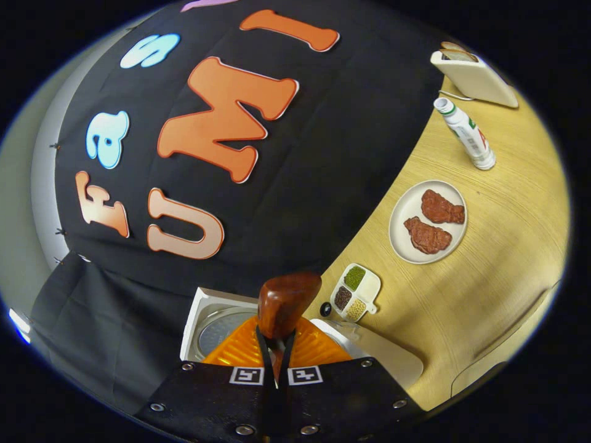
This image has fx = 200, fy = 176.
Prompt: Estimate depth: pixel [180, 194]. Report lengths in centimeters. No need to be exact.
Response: 56 centimeters

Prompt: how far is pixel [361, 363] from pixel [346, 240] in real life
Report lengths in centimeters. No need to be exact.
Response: 71 centimeters

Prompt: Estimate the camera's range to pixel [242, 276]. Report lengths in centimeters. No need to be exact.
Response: 83 centimeters

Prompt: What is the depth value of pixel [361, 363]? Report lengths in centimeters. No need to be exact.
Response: 6 centimeters

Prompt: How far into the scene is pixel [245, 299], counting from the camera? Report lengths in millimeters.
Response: 336 millimeters

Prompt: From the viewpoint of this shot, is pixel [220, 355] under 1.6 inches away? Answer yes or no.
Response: no

